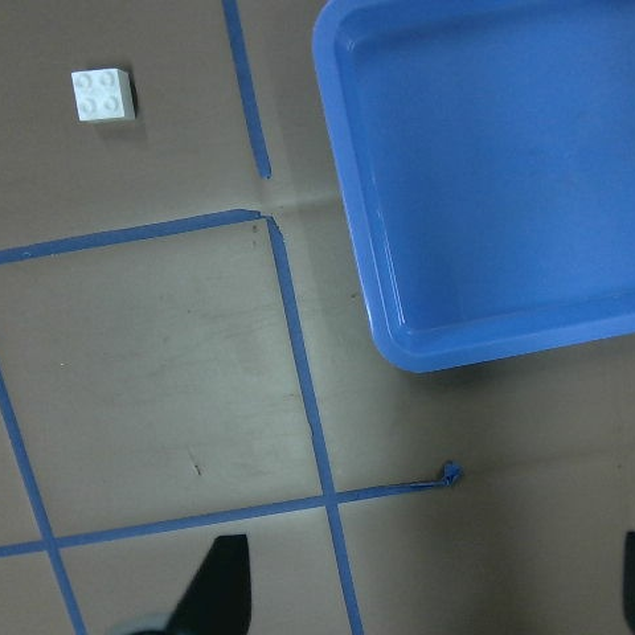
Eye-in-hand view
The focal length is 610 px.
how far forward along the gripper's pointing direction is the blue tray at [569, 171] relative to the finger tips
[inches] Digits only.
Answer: 12.1
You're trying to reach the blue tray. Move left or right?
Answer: right
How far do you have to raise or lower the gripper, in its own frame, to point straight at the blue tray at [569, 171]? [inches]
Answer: up by 5.2
